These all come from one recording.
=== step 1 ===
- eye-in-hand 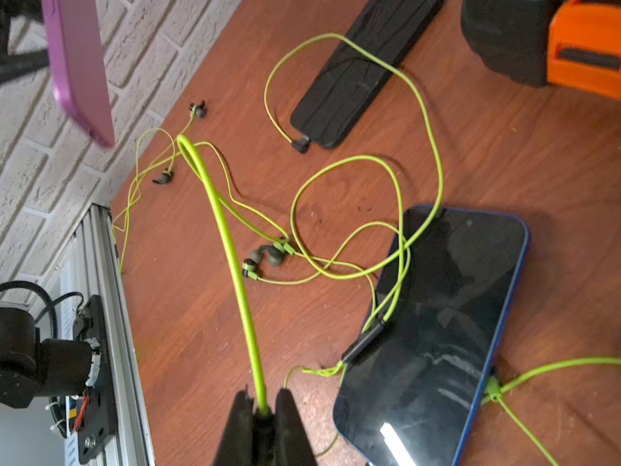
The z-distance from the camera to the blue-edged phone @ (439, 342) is 18.2 centimetres.
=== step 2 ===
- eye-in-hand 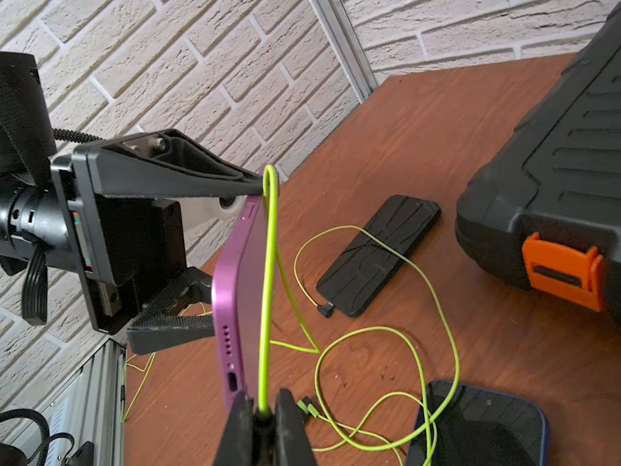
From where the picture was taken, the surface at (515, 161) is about 23.8 centimetres away.
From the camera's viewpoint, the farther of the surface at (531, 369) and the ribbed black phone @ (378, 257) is the ribbed black phone @ (378, 257).
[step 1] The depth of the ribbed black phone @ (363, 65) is 27.7 centimetres.
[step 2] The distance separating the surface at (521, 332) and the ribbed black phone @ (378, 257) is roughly 13.5 centimetres.
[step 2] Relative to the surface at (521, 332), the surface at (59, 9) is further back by 17.9 centimetres.
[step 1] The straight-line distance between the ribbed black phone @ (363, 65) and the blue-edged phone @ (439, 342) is 21.2 centimetres.
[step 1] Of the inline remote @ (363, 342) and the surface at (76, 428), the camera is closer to the inline remote @ (363, 342).
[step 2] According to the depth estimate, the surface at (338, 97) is 70.7 centimetres from the camera.
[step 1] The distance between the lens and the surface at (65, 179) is 50.4 centimetres.
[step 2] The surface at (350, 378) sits 28.0 centimetres from the camera.
